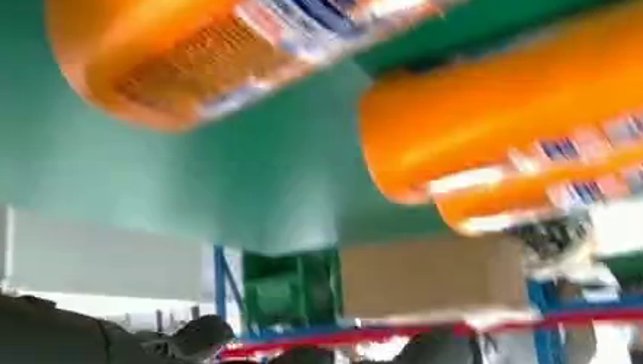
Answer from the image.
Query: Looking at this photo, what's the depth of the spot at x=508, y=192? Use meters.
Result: 0.427 m
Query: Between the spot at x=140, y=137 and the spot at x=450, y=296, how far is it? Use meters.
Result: 0.509 m
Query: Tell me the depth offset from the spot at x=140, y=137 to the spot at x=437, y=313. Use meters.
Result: 0.403 m
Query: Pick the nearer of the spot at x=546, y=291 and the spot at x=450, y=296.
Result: the spot at x=450, y=296
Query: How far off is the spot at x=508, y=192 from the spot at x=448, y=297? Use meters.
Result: 0.416 m
